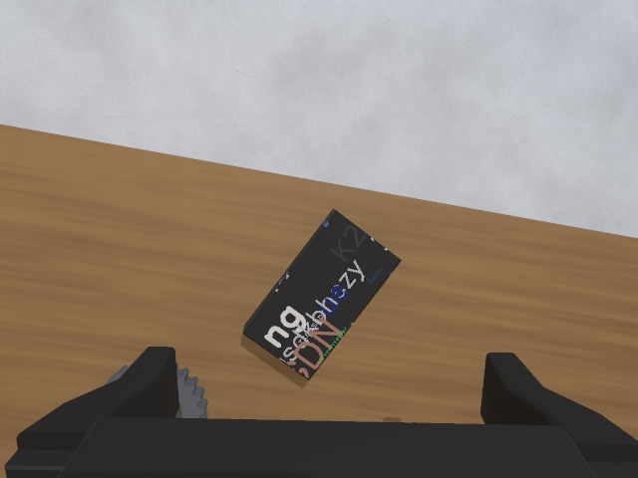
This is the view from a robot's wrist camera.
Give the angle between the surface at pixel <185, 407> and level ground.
0 deg
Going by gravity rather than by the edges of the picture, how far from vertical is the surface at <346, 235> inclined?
90 deg
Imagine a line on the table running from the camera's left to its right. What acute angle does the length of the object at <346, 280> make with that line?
53 deg
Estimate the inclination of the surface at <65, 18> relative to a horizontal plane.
0 deg
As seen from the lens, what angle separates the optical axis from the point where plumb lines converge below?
7 deg
